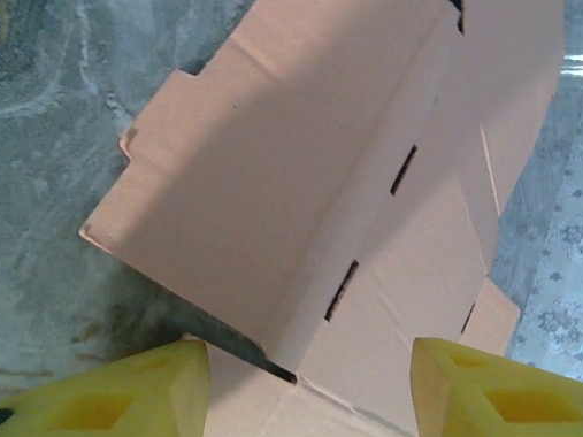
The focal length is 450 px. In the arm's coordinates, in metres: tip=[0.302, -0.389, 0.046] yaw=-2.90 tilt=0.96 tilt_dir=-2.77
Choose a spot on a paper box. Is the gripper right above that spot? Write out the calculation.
Paper box: at (307, 182)
Spot straight below the gripper: (232, 327)
Error right in the image ≈ 0.029 m
Error up in the image ≈ 0.028 m
Image right, in the arm's axes = (cos(yaw), sin(yaw)) = (cos(-2.90), sin(-2.90)) = (-0.971, -0.239)
Image up, in the arm's axes = (-sin(yaw), cos(yaw)) = (0.239, -0.971)
Move = error right · image right + error up · image up = 0.029 · (-0.971, -0.239) + 0.028 · (0.239, -0.971) = (-0.021, -0.034) m
New position = tip + move = (0.302, -0.389) + (-0.021, -0.034) = (0.281, -0.423) m
Length of the move = √((-0.021)² + (-0.034)²) = 0.040 m
Lined up (within 0.02 m)? 0.040 ≥ 0.02, so no
